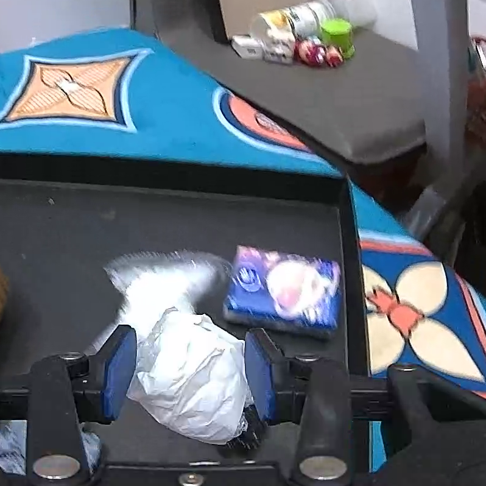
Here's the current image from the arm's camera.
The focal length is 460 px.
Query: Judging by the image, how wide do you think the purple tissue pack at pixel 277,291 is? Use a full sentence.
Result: Edge to edge, the purple tissue pack at pixel 277,291 spans 69 millimetres.
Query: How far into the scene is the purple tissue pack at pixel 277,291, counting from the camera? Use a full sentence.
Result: The purple tissue pack at pixel 277,291 lies at roughly 272 millimetres from the camera.
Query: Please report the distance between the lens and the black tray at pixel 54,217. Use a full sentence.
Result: The distance from the camera to the black tray at pixel 54,217 is 350 millimetres.
